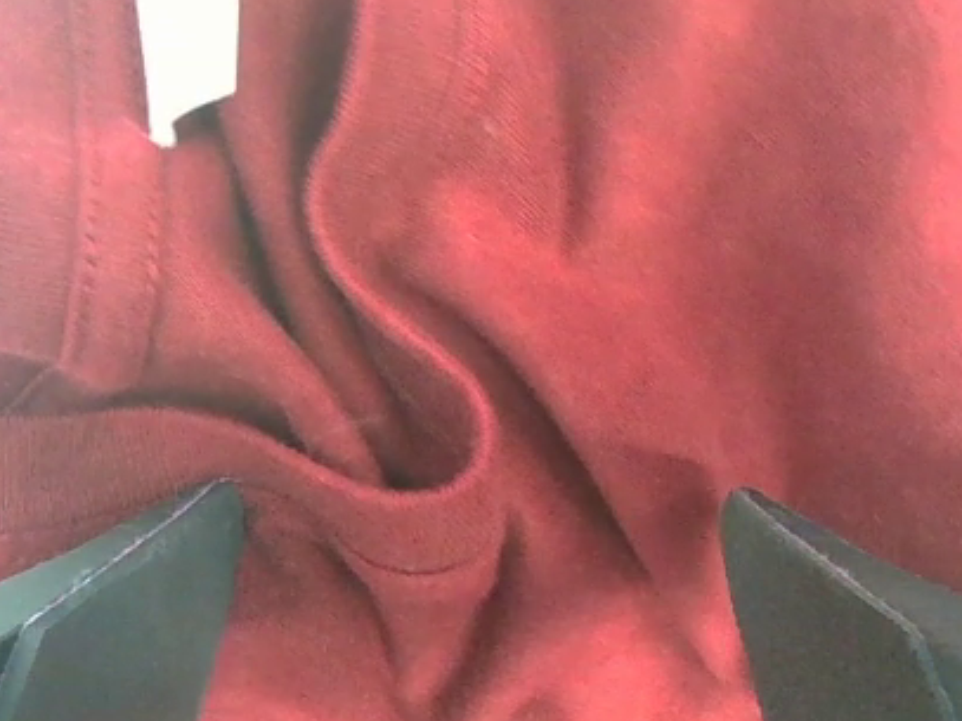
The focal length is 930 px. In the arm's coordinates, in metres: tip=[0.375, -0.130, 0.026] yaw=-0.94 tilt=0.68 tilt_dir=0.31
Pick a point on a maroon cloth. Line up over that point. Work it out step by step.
Maroon cloth: at (658, 164)
Spot straight below the gripper: (471, 508)
Gap right in the image ≈ 0.023 m
Gap up in the image ≈ 0.054 m
Image right, in the arm's axes = (cos(yaw), sin(yaw)) = (cos(-0.94), sin(-0.94)) = (0.590, -0.808)
Image up, in the arm's axes = (-sin(yaw), cos(yaw)) = (0.808, 0.590)
Move = gap right × image right + gap up × image up = 0.023 × (0.590, -0.808) + 0.054 × (0.808, 0.590) = (0.057, 0.013) m
Goal = tip + move = (0.375, -0.130) + (0.057, 0.013) = (0.432, -0.117) m
Length of the move = √(0.057² + 0.013²) = 0.058 m
Lined up before moving (within 0.02 m)? 0.058 ≥ 0.02, so no
